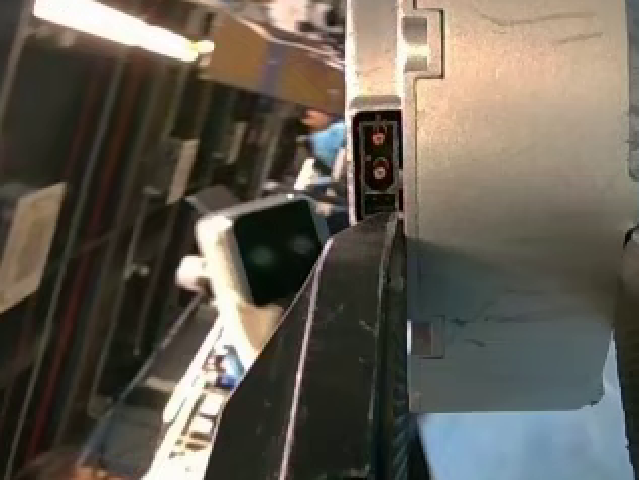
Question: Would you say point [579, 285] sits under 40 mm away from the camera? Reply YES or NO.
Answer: NO

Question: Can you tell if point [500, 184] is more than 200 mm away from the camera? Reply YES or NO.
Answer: NO

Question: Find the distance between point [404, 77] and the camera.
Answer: Around 92 mm.

